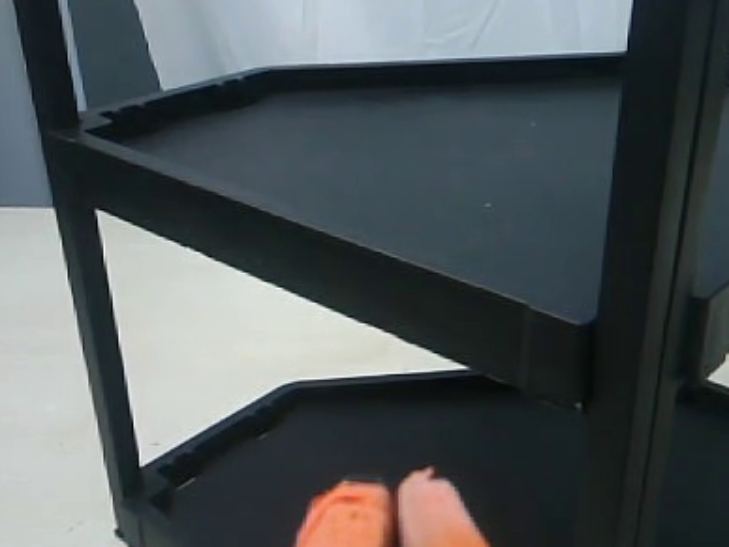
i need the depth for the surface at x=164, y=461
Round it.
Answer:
17in.
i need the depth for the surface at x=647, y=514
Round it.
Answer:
9in.
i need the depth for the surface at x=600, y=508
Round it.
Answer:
9in.
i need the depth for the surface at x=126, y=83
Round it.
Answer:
43in.
